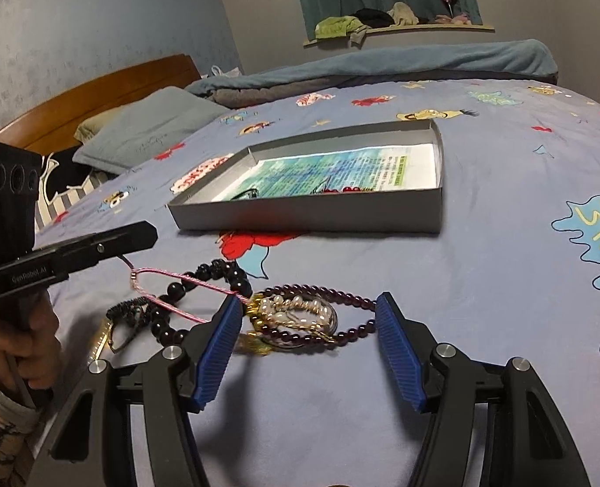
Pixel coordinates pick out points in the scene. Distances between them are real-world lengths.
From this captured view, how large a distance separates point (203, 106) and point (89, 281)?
1149mm

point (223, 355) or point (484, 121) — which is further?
point (484, 121)

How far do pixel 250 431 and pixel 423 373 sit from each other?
0.085 m

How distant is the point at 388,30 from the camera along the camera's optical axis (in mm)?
1567

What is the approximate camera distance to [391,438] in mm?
85

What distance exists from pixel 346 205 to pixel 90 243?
178 mm

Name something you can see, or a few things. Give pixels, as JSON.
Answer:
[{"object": "pearl bracelet", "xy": [296, 307]}, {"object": "pink cord", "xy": [166, 273]}, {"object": "black bead bracelet", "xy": [204, 275]}, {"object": "purple bead bracelet", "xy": [354, 300]}]

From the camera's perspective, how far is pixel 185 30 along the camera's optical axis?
1459 mm

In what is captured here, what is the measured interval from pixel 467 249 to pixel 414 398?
0.121m

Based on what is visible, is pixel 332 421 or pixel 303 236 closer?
pixel 332 421

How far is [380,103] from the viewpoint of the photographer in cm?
60.1

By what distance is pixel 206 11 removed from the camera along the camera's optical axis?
1.575 meters

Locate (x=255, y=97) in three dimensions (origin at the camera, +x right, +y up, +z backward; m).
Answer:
(-0.216, 0.695, -1.143)

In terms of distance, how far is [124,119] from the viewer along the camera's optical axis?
87.6cm

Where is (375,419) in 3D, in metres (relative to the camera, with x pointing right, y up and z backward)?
(0.031, -0.076, -0.094)

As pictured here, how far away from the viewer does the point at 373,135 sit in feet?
1.076

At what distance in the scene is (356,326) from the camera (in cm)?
13.7
